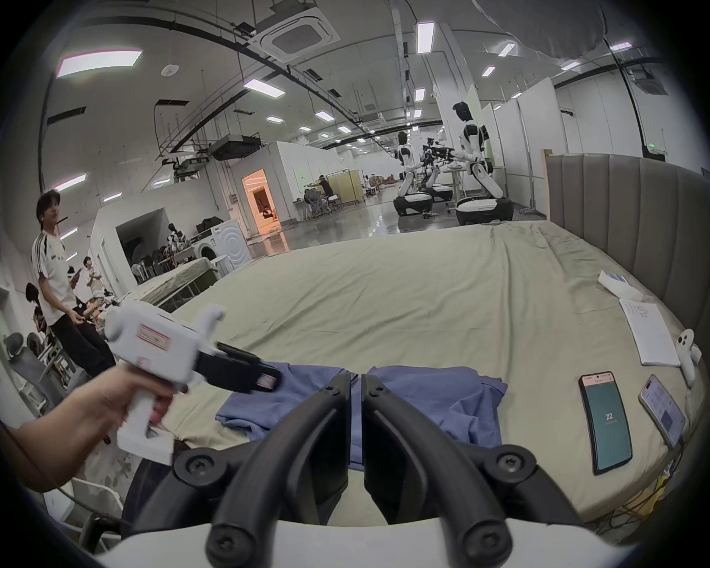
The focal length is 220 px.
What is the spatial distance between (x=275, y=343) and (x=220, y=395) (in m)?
0.181

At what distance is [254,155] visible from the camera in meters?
6.453

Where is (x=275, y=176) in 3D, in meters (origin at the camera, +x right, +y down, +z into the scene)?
(-2.827, -3.833, 6.734)

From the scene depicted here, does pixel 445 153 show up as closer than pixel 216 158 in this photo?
Yes

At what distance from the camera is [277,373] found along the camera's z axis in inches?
10.50

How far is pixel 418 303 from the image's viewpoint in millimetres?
502

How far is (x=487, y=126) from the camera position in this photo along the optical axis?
302.1 cm

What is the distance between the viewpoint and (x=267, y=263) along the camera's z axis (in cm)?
126.1

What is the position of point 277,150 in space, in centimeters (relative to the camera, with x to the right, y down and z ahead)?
(-266.2, -463.2, 626.0)

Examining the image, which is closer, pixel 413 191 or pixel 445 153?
pixel 445 153

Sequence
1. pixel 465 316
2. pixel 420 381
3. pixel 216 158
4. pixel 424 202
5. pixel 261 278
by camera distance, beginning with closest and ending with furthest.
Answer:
pixel 420 381 < pixel 465 316 < pixel 261 278 < pixel 424 202 < pixel 216 158

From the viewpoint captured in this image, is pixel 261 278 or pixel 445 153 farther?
pixel 445 153

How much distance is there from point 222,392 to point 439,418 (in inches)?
16.24

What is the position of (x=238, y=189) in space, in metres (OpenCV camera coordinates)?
(-4.526, -3.698, 7.131)

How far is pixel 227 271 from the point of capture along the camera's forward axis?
8.229ft

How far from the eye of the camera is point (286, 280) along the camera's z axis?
86.8cm

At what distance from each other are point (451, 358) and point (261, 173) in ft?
27.958

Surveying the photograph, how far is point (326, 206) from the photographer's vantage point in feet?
23.436

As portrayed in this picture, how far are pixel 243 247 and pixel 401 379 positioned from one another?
10.765ft

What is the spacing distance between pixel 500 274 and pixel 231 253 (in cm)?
311.4

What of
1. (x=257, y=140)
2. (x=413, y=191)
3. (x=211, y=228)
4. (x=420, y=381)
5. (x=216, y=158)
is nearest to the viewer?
(x=420, y=381)

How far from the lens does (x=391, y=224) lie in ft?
11.844

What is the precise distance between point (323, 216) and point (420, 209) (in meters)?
4.316
